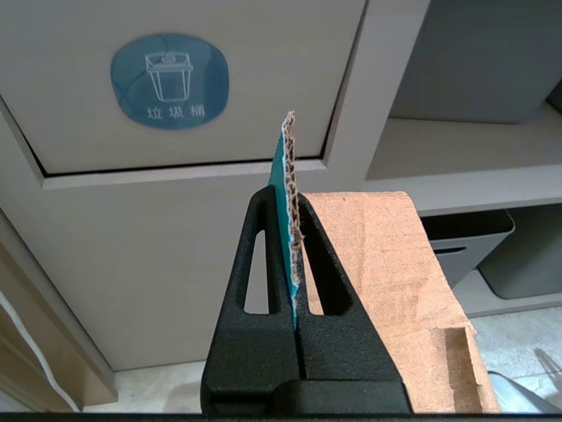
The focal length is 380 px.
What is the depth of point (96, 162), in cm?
40.2
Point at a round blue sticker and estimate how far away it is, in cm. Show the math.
Position in the image: (168, 69)
Opposite edges: (111, 81), (228, 81)
Span in pixels = 228 − 111 = 117 px
Physical span ≈ 10.0 cm
Distance from the camera = focal length × physical span ÷ span in pixels = 380 × 10.0 ÷ 117 = 32.5 cm
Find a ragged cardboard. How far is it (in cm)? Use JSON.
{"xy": [371, 220], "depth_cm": 15.8}
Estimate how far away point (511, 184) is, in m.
0.544
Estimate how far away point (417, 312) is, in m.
0.137
